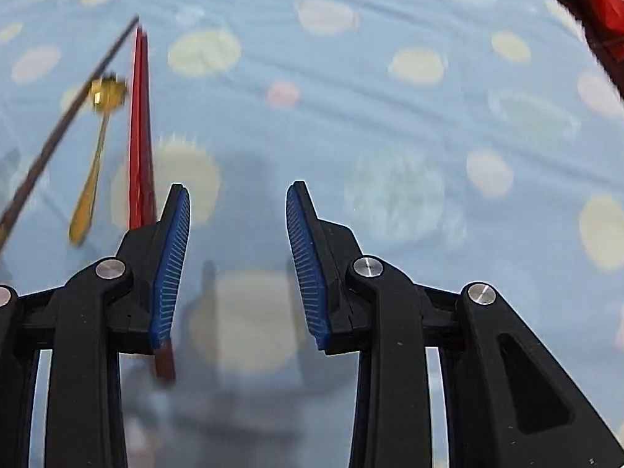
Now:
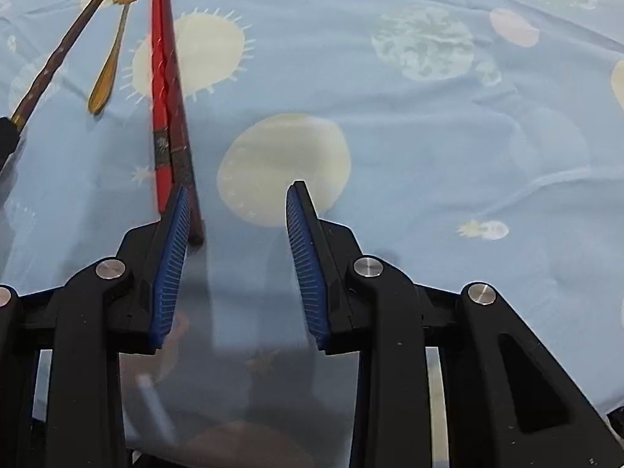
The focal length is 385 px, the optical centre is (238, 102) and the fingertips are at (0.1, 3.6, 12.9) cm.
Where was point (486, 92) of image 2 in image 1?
[451, 249]
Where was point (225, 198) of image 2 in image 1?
[195, 345]
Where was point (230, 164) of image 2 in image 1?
[201, 318]
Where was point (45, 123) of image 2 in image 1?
[27, 243]
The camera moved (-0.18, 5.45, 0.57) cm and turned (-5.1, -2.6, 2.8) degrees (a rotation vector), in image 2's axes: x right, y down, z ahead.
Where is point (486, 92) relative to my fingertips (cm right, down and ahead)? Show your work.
Same point in image 1: (451, 249)
Lens distortion: too large to triangulate
Estimated depth ≈ 14.4 cm
Right of the camera ≈ 11.0 cm
Down from the camera ≈ -0.4 cm
Offset = (right, down, depth) − fingertips = (11.0, -0.4, 14.4) − (0.1, 3.6, 12.9) = (10.9, -4.0, 1.5) cm
If I closed now, would that point be between the fingertips? no
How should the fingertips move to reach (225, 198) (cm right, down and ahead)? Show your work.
Same point in image 1: (195, 345)
Lens distortion: too large to triangulate
Estimated depth ≈ 14.2 cm
Right of the camera = (x − centre x) × depth / focal length = (225 − 238) × 14.2 / 385 = -0.5 cm
Down from the camera = (y − centre y) × depth / focal length = (198 − 102) × 14.2 / 385 = 3.5 cm
Offset = (right, down, depth) − fingertips = (-0.5, 3.5, 14.2) − (0.1, 3.6, 12.9) = (-0.6, -0.1, 1.3) cm
If I closed now, would that point be between the fingertips? maybe
